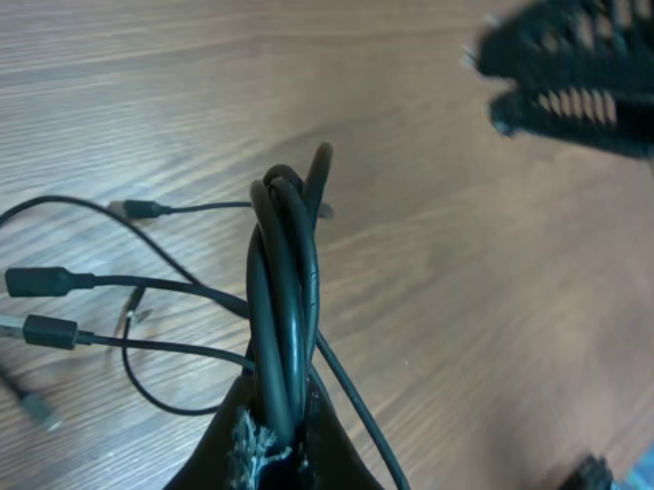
The spot at pixel [157, 159] is at a depth of 36.3 cm.
Seen from the camera, the spot at pixel [616, 232] lies at a depth of 71.3 cm.
The distance between the lens and the spot at pixel [68, 157] is 32.7 cm.
Of the spot at pixel [380, 380] and the spot at pixel [319, 176], the one nearer the lens is the spot at pixel [319, 176].
